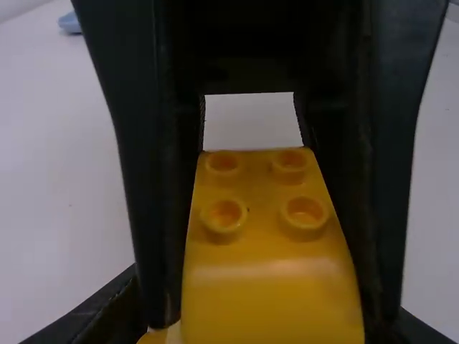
end effector lateral offset to the yellow block ... 0.6 cm to the right.
